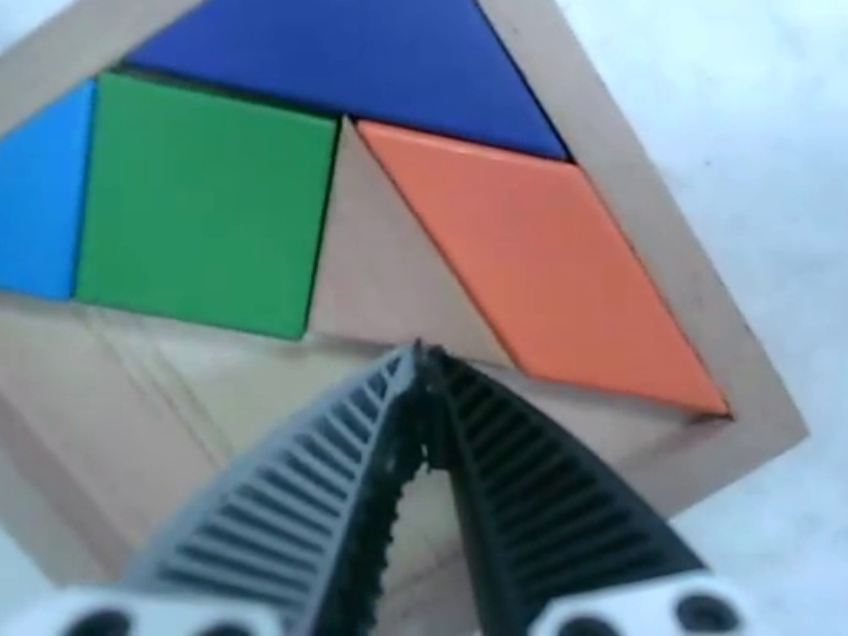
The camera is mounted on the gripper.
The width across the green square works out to 3.5 centimeters.
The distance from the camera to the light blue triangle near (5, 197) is 11.2 centimeters.
